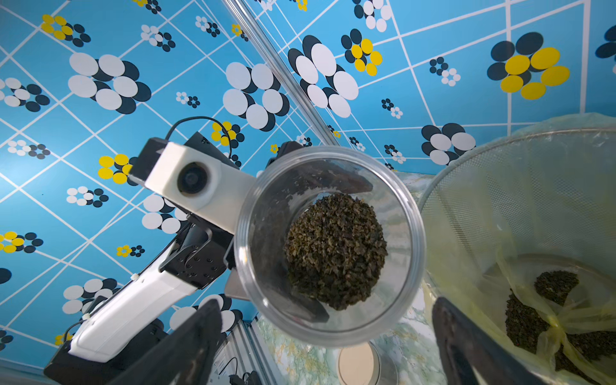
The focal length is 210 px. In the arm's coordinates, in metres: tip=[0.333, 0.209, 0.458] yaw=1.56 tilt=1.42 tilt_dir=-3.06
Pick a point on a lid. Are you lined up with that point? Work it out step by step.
Lid: pixel (358, 358)
Spot straight below the gripper: (359, 342)
Offset right in the picture ≈ -0.140 m
Offset up in the picture ≈ 0.096 m (as if seen from straight overhead; perspective puts the point's pixel below the landing spot)
Picture right, in the arm's axes = (cos(yaw), sin(yaw)) = (cos(1.56), sin(1.56)) = (0.011, 1.000)
Picture up, in the arm's axes = (-sin(yaw), cos(yaw)) = (-1.000, 0.011)
Move = offset right × picture right + offset up × picture up = -0.140 × (0.011, 1.000) + 0.096 × (-1.000, 0.011) = (-0.098, -0.139) m
Target = tip + move = (0.333, 0.209) + (-0.098, -0.139) = (0.235, 0.070) m
Distance to move = √((-0.098)² + (-0.139)²) = 0.170 m
Lined up (within 0.02 m)? 0.170 ≥ 0.02, so no
